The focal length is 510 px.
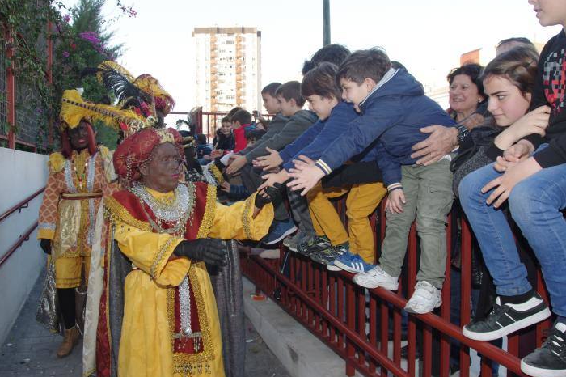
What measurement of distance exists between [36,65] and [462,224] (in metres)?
5.53

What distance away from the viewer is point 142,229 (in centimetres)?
294

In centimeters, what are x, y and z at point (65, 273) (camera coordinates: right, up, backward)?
(-205, -79, -475)

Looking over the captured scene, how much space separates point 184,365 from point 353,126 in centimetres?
165

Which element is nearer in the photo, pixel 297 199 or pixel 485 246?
pixel 485 246

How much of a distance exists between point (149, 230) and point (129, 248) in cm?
20

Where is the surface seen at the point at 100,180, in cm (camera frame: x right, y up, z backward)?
(-175, 8, -486)

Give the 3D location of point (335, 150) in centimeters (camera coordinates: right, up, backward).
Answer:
(27, 19, -265)

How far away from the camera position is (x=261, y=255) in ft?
17.2

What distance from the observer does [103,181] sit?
4861mm

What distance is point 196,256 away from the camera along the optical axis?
8.55 ft

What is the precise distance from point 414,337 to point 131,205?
1783 millimetres

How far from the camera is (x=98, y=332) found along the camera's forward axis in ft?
10.7

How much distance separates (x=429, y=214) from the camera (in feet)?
8.60

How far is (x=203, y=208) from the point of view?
320 cm

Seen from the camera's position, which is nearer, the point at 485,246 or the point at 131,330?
the point at 485,246

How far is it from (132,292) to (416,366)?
2304 millimetres

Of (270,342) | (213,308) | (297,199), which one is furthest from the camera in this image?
(270,342)

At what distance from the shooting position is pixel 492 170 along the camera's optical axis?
7.06 feet

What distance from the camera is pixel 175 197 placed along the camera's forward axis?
3.19 m

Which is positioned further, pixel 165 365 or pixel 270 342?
pixel 270 342

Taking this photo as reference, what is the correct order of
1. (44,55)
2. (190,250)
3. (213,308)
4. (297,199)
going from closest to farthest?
(190,250) → (213,308) → (297,199) → (44,55)

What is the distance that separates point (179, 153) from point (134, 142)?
0.95 feet
